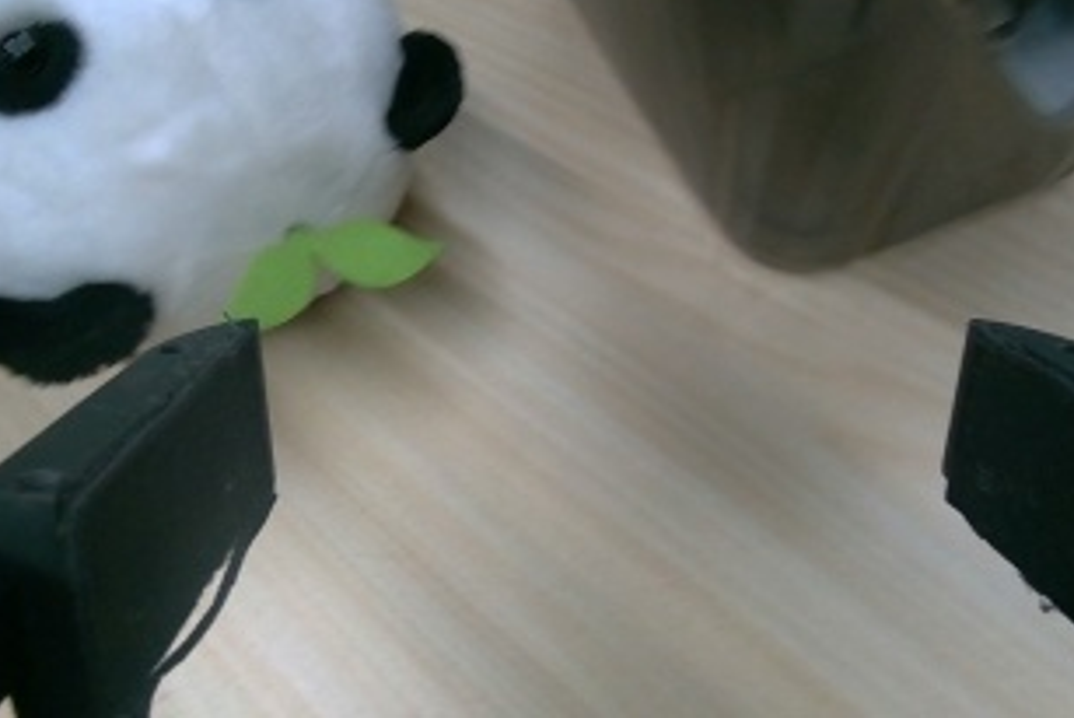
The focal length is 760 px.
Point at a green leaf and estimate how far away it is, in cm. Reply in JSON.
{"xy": [334, 267], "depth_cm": 19.5}
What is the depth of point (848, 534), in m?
0.19
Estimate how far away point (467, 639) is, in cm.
18.4
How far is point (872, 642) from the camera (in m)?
0.17
